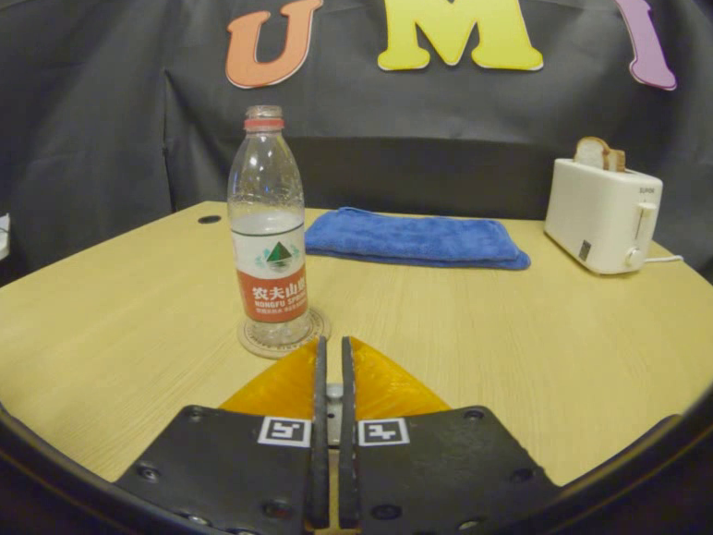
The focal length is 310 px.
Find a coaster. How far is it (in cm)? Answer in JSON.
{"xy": [321, 328], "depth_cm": 29.4}
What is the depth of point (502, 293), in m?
0.34
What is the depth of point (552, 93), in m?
0.44
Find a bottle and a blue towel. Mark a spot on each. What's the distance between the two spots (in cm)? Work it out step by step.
Bottle: at (264, 199), depth: about 21.8 cm
Blue towel: at (350, 233), depth: about 49.4 cm
Gap in the image plane: about 8.5 cm
Depth gap = 49.4 - 21.8 = 27.6 cm
Distance = sqrt(gap in the image plane^2 + depth gap^2) = sqrt(8.5^2 + 27.6^2) = 28.9 cm
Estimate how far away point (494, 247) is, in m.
0.42
